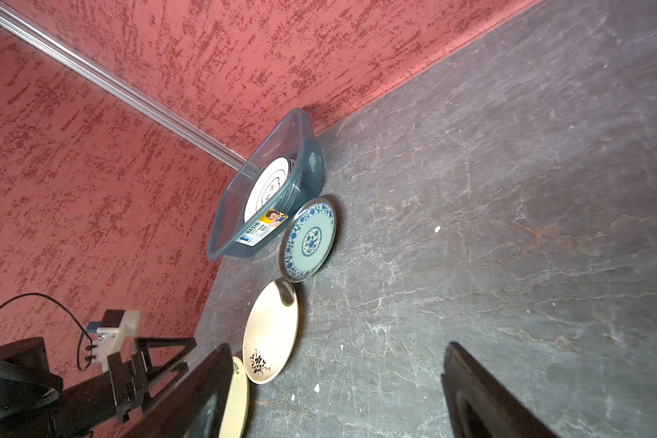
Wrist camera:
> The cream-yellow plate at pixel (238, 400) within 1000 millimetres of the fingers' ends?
yes
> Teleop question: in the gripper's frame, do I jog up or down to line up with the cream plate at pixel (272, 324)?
down
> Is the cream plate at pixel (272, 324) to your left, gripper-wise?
yes
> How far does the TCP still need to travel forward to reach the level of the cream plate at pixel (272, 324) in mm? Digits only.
252
